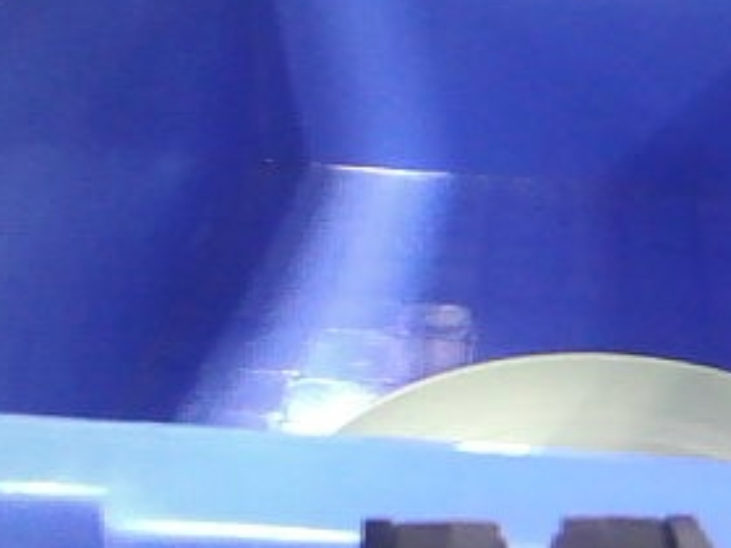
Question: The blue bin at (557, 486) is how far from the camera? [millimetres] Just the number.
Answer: 174

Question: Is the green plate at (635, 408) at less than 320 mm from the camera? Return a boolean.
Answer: false

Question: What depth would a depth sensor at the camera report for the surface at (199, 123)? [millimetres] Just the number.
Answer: 525

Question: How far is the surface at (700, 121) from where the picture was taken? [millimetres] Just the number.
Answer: 580

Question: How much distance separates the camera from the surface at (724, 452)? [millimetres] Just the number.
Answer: 396

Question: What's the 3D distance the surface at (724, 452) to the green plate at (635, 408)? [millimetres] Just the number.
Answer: 31

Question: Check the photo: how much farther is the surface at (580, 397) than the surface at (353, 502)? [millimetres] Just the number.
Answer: 237

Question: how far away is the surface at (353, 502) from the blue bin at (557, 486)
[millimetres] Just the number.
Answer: 27

